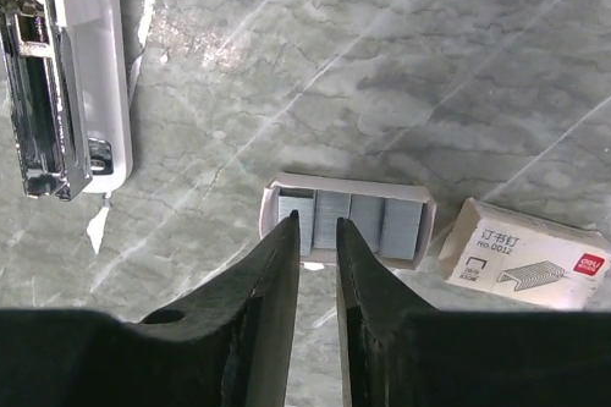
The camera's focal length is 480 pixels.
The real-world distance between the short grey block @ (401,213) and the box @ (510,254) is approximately 42 mm.
